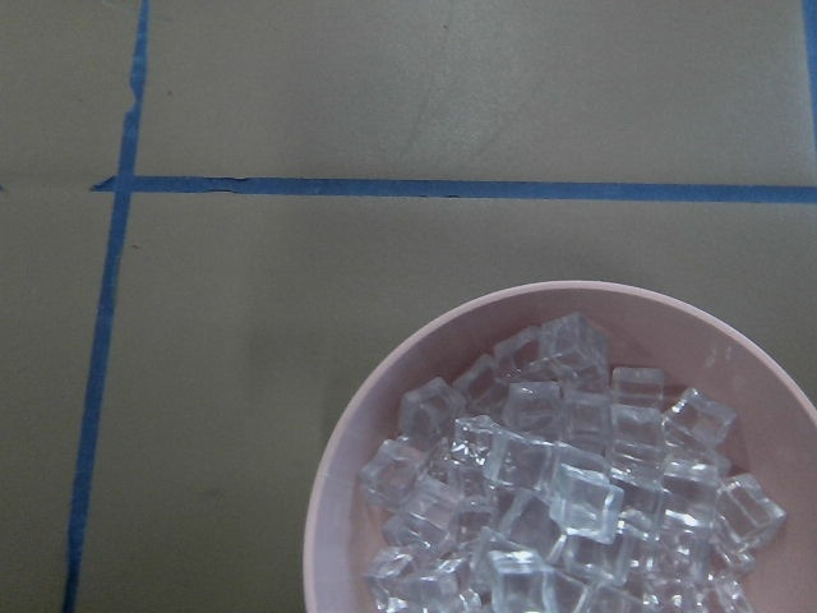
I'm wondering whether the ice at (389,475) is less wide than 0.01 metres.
No.
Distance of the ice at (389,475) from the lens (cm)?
Approx. 26.4 centimetres.
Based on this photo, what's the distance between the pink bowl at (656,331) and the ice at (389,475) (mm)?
Approx. 131 millimetres.
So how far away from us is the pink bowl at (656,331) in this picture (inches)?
Approx. 9.8 inches.
